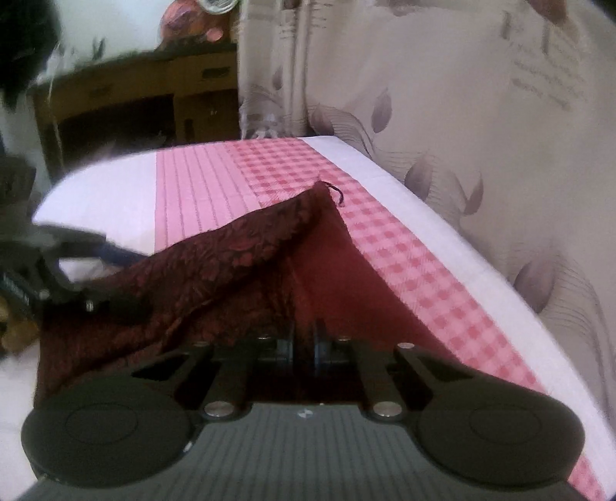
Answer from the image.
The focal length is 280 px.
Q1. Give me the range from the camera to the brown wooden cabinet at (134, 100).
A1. 78.1 cm

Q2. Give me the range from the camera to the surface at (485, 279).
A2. 28.9 cm

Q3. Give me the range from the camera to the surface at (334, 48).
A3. 46.1 cm

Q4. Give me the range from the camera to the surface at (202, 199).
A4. 36.5 cm

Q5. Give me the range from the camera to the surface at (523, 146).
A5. 22.7 cm

